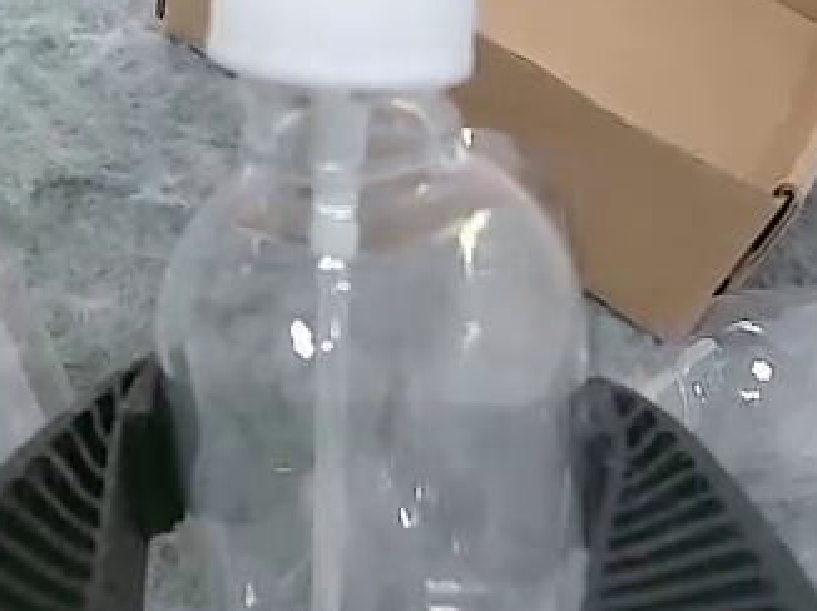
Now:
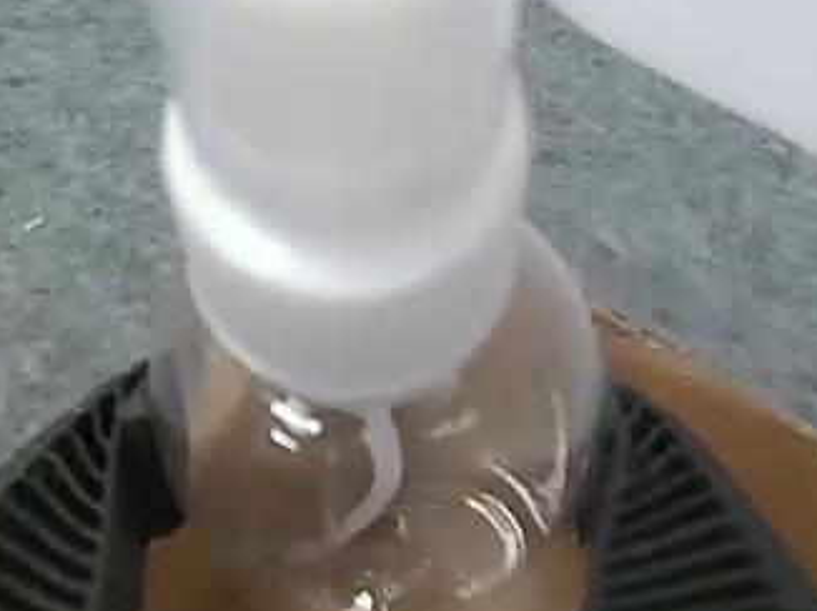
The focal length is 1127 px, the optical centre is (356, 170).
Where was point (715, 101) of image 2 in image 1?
out of view
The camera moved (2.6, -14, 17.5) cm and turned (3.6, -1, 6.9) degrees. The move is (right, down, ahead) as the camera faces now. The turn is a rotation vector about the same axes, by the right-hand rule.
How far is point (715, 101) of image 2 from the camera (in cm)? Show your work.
In image 1: out of view, so can't triangulate
Depth ≈ 29.3 cm
